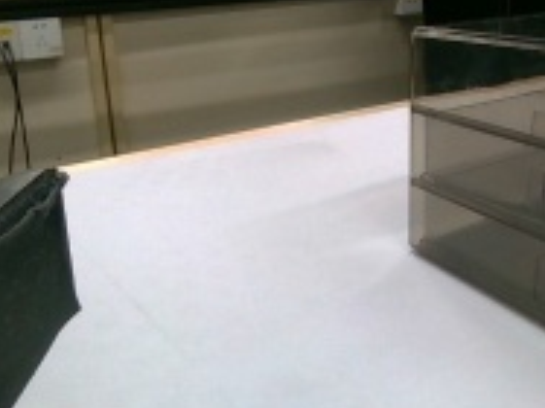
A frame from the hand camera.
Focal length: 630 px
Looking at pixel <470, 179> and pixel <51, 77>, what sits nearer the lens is pixel <470, 179>.
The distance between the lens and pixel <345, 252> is 34 cm.
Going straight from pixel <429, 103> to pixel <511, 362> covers 12 cm.
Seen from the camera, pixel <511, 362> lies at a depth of 25 cm.
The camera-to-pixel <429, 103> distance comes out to 29 cm.
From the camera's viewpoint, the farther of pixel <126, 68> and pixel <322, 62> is pixel <322, 62>.
